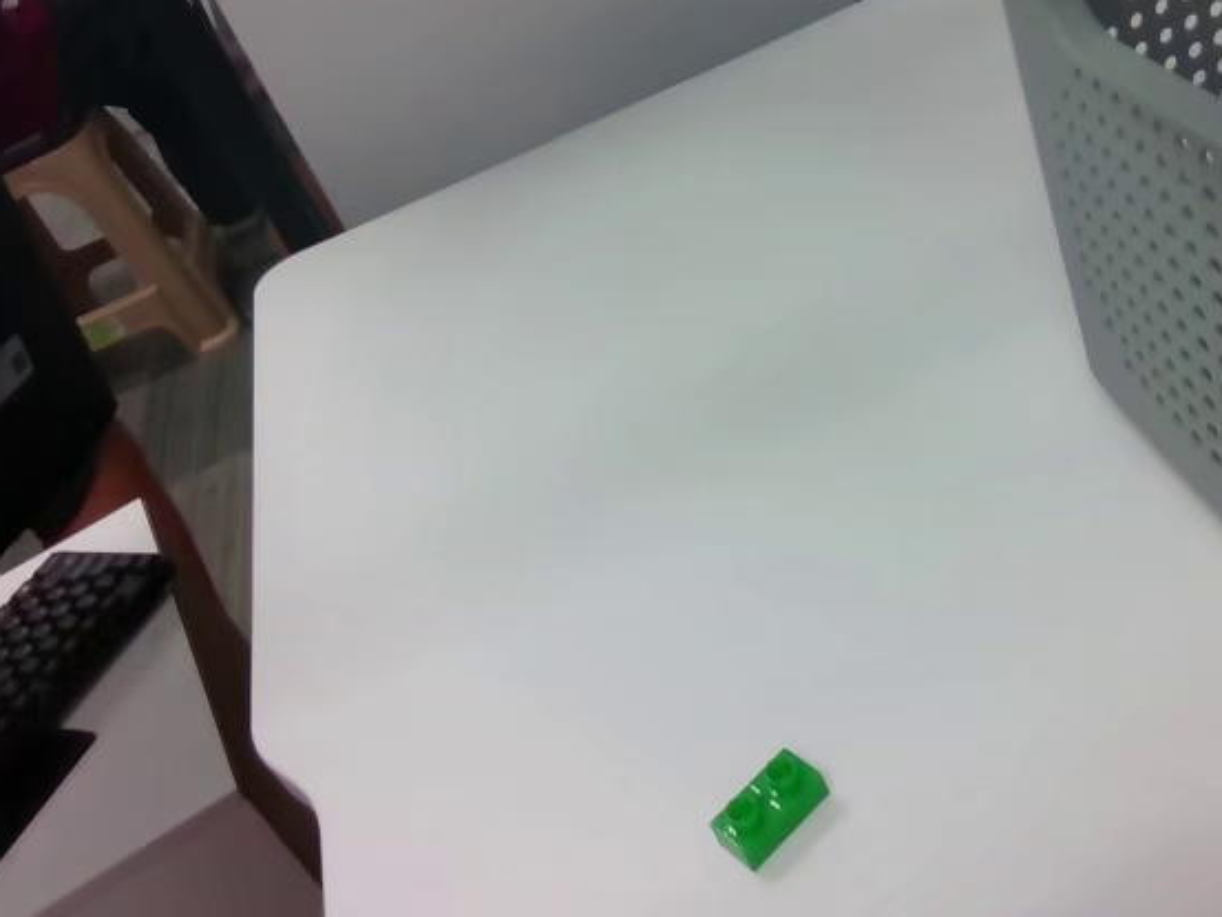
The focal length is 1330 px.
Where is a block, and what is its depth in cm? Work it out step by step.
Location: (772, 807)
Edges: (729, 851), (811, 764)
Apparent size = sqrt((811 - 729)^2 + (851 - 764)^2) = 120 px
Physical size ≈ 3.4 cm
Depth = focal length * physical size / apparent size = 1330 * 3.4 / 120 = 37.7 cm
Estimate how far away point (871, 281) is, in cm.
57.2
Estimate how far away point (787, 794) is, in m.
0.377
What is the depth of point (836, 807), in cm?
38.1
